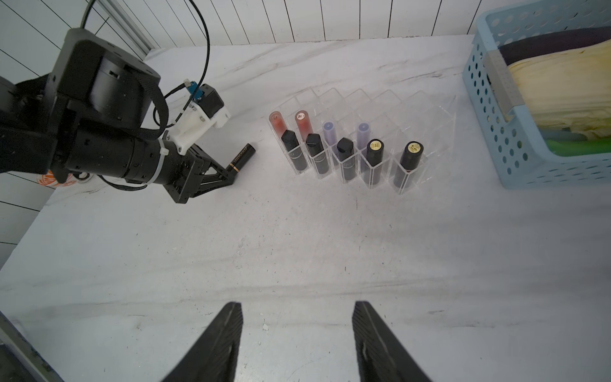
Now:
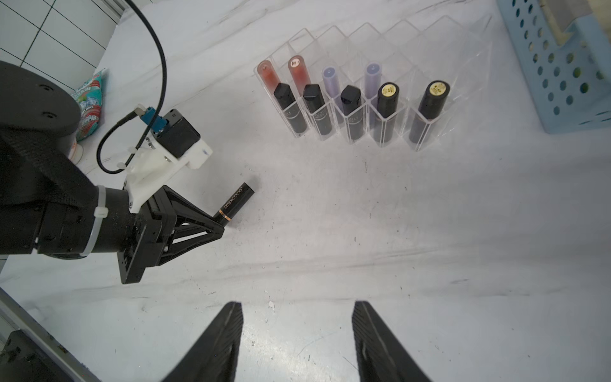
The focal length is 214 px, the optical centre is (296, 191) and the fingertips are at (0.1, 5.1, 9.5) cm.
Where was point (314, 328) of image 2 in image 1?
[304, 352]
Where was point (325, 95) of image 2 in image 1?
[324, 143]
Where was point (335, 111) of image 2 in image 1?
[332, 156]
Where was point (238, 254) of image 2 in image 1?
[237, 277]
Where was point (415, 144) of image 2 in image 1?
[398, 188]
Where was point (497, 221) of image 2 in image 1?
[467, 259]
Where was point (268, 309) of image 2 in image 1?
[262, 332]
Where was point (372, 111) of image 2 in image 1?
[362, 159]
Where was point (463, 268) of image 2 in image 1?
[439, 300]
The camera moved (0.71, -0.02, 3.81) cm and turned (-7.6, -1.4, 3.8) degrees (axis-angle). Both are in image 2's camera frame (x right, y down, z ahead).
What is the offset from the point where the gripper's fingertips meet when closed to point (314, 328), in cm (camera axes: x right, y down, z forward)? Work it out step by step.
In image 1: (304, 352)
Lens distortion: small, but non-square pixels can throw off triangulation
Depth ≈ 24.7 cm
Right of the camera ≈ 2.1 cm
Down from the camera ≈ 14.8 cm
From the fingertips = (right, down, depth) - fingertips = (2.1, 14.8, 24.7) - (0.1, 5.1, 9.5) = (2.0, 9.7, 15.2) cm
Would closing now pinch that exact spot? no
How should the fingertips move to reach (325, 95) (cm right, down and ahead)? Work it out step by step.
In image 1: (324, 143)
Lens distortion: small, but non-square pixels can throw off triangulation
Depth ≈ 25.1 cm
Right of the camera ≈ 3.5 cm
Down from the camera ≈ -10.4 cm
From the fingertips = (right, down, depth) - fingertips = (3.5, -10.4, 25.1) - (0.1, 5.1, 9.5) = (3.4, -15.5, 15.6) cm
Would closing now pinch that exact spot? no
